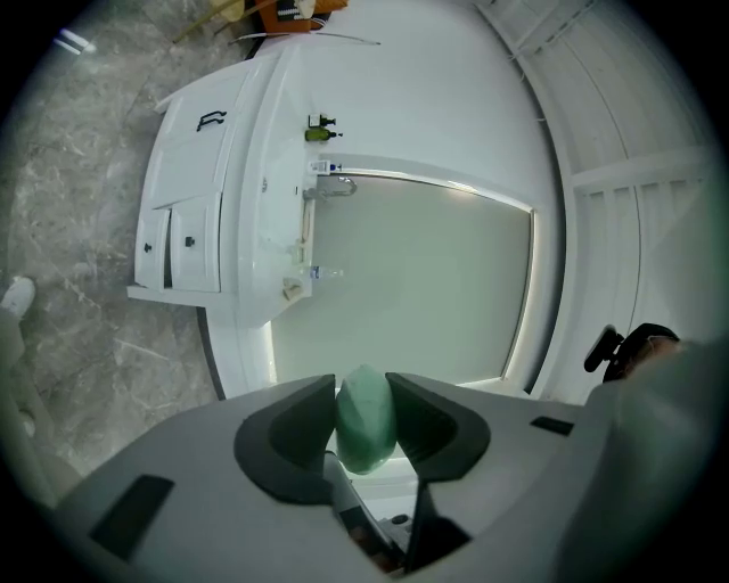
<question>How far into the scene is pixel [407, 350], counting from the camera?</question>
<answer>About 47.9 inches</answer>
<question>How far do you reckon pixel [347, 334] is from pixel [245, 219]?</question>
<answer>About 37.8 inches</answer>
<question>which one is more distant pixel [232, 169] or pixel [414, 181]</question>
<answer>Pixel [414, 181]</answer>
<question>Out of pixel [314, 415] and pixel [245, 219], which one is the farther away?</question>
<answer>Pixel [245, 219]</answer>
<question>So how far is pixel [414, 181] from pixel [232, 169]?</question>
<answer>About 41.5 inches</answer>
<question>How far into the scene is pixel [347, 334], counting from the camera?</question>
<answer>About 46.1 inches</answer>
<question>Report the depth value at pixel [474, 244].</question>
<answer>About 43.9 inches</answer>
